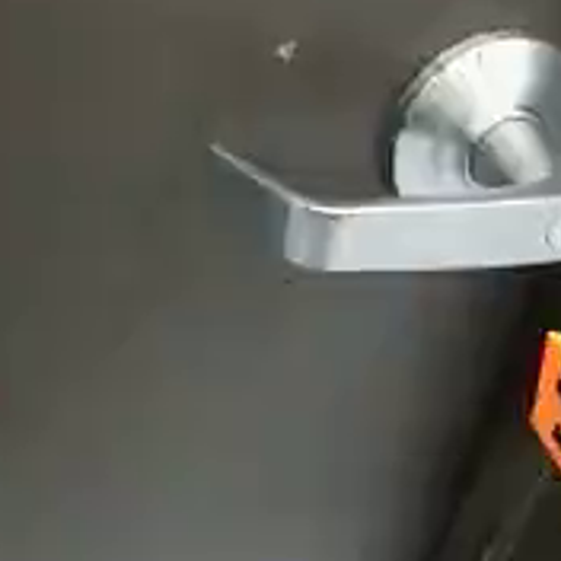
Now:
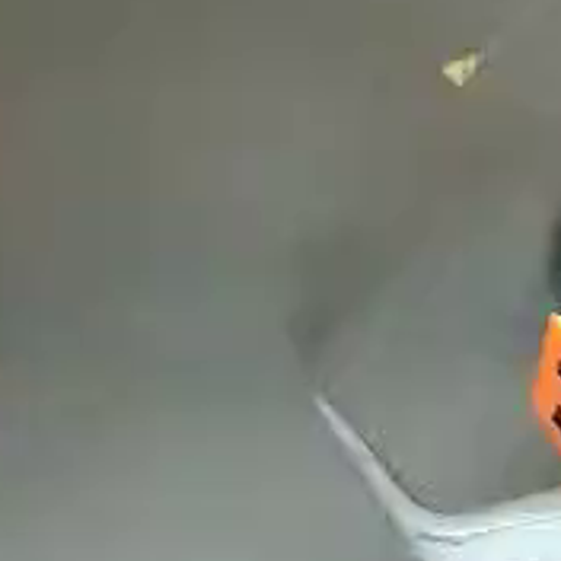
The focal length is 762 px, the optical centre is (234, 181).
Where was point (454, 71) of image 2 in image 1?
[283, 51]
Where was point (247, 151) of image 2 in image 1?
[161, 127]
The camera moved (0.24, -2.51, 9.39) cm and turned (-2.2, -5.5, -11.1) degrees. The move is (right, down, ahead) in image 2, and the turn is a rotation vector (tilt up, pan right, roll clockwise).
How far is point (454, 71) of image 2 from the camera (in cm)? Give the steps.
Same point in image 1: (283, 51)
Lens distortion: small
With the camera's turn undone = (283, 51) rotated by (2.2, 5.5, 11.1) degrees = (385, 38)
Shift in x = 385 − 454 = -69 px
Pixels from centre = 385 − 234 = 151 px
Depth = (focal length × move right − pixels from centre × move ahead) ÷ shift = (762 × 0.24 − 151 × 9.39) ÷ (-69) = (182.88 − 1417.89) ÷ (-69) = -1235.01 ÷ (-69) = 17.9 cm
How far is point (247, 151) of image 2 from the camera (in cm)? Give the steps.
Same point in image 1: (161, 127)
Lens distortion: small
With the camera's turn undone = (161, 127) rotated by (2.2, 5.5, 11.1) degrees = (248, 92)
Shift in y = 92 − 151 = -59 px
Pixels from centre = 92 − 181 = -89 px
Depth = (focal length × move down − pixels from centre × move ahead) ÷ shift = (762 × (-2.51) − (-89) × 9.39) ÷ (-59) = (-1912.62 − (-835.71)) ÷ (-59) = -1076.91 ÷ (-59) = 18.3 cm
